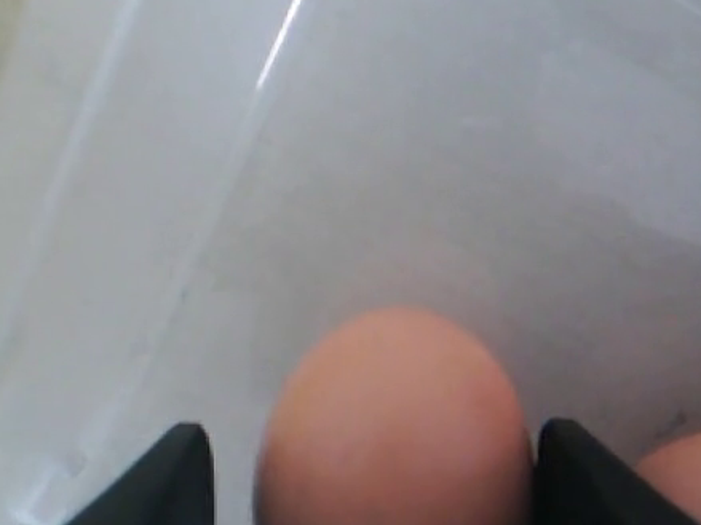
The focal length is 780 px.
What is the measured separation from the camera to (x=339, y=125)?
5.55 inches

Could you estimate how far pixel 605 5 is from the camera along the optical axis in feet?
0.418

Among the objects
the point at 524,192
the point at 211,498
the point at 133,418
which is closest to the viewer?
the point at 211,498

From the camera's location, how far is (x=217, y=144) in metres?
0.146

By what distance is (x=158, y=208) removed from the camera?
0.152m

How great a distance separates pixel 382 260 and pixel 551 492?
6.1 cm

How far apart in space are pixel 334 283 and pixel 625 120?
0.059 m

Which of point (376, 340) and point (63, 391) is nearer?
point (376, 340)

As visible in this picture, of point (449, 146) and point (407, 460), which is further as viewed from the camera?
point (449, 146)

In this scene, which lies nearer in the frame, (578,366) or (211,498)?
(211,498)

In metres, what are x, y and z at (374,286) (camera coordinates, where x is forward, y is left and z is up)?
(0.146, -0.004, -0.004)

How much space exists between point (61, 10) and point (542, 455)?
11.4 cm

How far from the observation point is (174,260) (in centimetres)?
15.4

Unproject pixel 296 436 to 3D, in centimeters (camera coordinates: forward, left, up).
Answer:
(10.8, 0.7, -2.4)

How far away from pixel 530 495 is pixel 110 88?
0.103 metres

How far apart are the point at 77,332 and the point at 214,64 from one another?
61 millimetres

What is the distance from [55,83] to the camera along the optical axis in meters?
0.150

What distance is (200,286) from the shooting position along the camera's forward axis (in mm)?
154

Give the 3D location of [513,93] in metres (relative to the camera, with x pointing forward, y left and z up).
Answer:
(0.134, -0.028, 0.029)

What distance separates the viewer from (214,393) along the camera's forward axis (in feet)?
0.520

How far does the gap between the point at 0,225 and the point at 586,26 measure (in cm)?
11.6

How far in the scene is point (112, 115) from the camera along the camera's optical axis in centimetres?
14.9

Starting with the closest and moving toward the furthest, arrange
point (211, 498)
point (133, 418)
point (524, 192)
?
point (211, 498)
point (524, 192)
point (133, 418)
